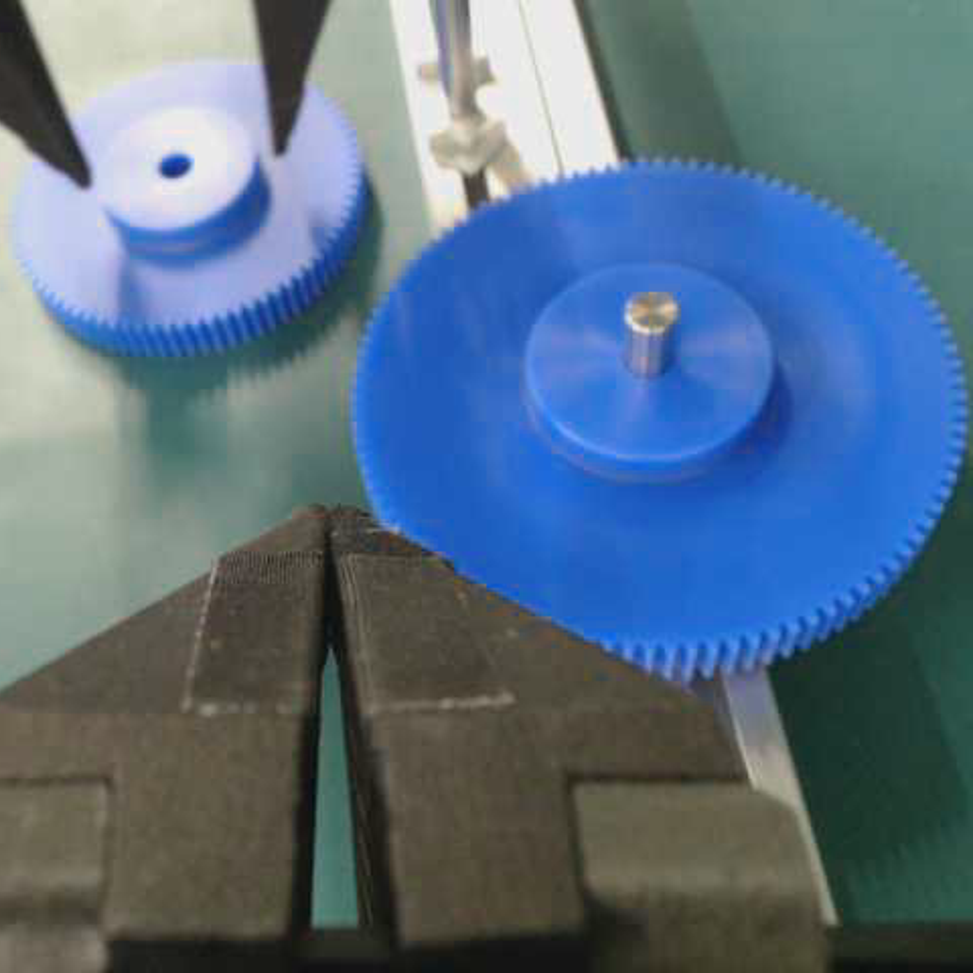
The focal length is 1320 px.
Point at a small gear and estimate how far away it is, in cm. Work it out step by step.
Location: (205, 238)
Opposite edges: (29, 274), (356, 143)
Span in pixels = √((356 - 29)² + (274 - 143)²) = 352 px
Real span ≈ 11.6 cm
Distance from the camera = focal length · real span / span in pixels = 1320 · 11.6 / 352 = 43.5 cm
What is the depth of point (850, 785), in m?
0.323
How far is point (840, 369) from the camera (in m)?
0.318
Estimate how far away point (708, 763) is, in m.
0.085
